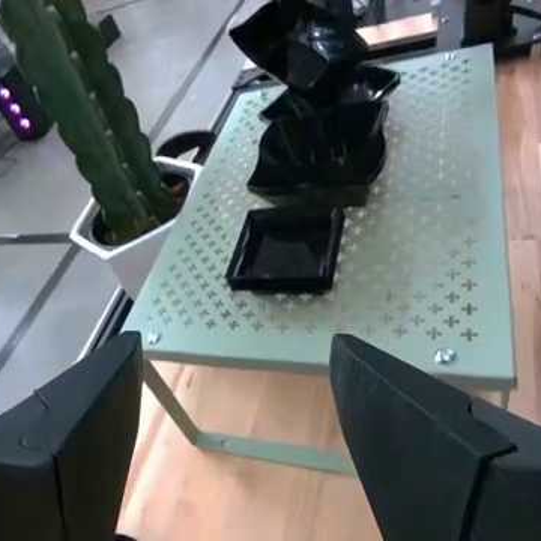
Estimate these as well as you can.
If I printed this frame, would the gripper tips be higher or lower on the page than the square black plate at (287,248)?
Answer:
lower
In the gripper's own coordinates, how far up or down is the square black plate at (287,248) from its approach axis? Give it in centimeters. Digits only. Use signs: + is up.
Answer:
-3.4
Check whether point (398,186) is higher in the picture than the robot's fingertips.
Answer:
yes
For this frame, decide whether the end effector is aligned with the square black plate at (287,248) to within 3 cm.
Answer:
no
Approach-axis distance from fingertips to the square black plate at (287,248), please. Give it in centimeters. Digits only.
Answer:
19.7
